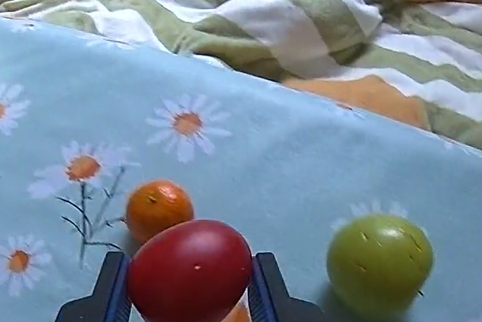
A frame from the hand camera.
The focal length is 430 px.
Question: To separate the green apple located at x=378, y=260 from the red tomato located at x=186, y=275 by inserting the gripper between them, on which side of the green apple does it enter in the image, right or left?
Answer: Left.

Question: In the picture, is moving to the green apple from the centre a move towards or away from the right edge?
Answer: Towards.

